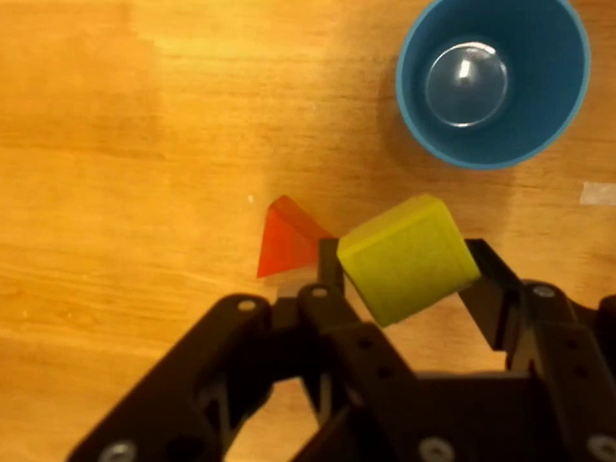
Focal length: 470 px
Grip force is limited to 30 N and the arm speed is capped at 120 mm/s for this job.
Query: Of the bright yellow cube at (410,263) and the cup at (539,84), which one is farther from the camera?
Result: the cup
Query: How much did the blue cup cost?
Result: Can't tell from the photo.
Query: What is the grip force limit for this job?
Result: The grip force limit is 30 N.
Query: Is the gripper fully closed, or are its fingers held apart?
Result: The gripper's fingers are held apart, with an object between them.
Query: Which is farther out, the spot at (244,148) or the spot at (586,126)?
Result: the spot at (244,148)
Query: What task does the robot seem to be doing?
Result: It seems to be moving a block, perhaps to put it in the blue cup.
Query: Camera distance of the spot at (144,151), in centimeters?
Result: approximately 33.2cm
